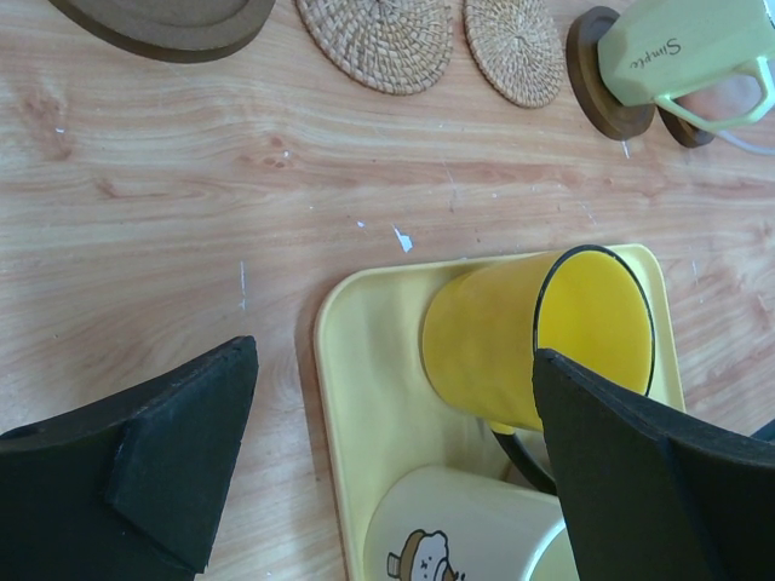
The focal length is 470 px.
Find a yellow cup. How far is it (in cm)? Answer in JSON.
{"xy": [577, 303], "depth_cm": 25.4}
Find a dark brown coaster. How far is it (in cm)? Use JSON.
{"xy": [620, 121], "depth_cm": 38.2}
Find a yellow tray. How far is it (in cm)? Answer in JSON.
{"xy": [389, 423], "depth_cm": 24.4}
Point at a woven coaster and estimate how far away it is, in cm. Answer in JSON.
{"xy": [391, 45], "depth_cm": 26.8}
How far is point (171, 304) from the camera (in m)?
0.20
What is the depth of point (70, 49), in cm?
18.6
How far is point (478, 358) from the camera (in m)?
0.22
